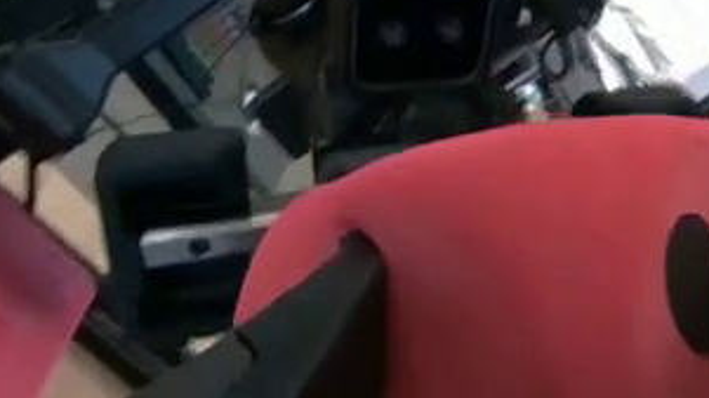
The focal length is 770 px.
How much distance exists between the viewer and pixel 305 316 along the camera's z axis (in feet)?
0.270

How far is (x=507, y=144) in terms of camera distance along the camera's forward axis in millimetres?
103

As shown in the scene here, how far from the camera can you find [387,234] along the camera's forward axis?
0.351 ft

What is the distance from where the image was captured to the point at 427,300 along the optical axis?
103mm

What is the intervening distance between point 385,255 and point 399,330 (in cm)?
1.1

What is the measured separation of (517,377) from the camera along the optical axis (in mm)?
98

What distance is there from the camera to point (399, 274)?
0.105m

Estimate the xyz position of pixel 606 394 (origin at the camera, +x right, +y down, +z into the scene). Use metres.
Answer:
(0.032, 0.025, 0.095)

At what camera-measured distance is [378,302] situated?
95mm

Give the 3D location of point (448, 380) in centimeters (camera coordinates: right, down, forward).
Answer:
(1.3, 2.4, 10.2)

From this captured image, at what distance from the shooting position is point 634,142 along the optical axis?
0.330ft

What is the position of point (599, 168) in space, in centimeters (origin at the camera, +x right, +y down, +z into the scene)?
(3.3, -0.4, 9.9)

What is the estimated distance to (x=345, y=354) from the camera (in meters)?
0.082

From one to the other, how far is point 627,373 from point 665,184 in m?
0.025
